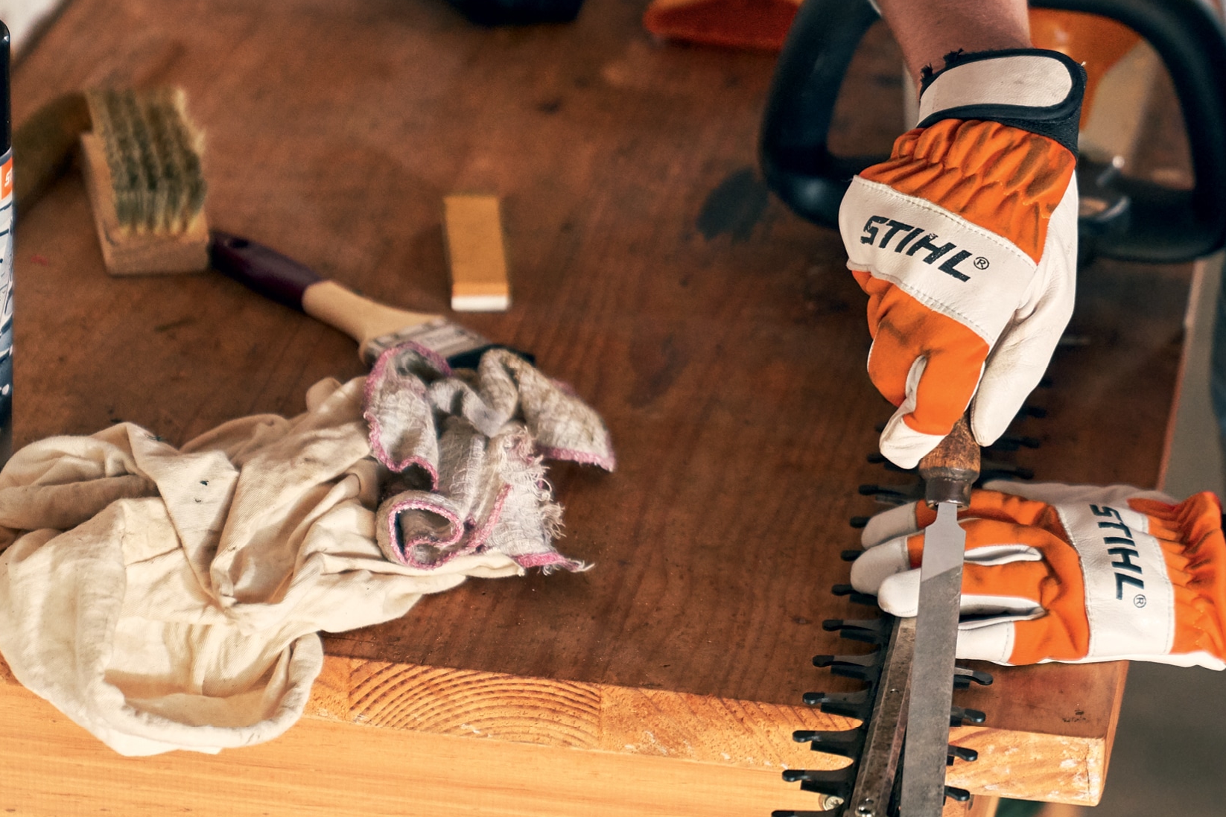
The span of the pink-edged rag seen at [474, 457] from edge to edge is 4 inches.
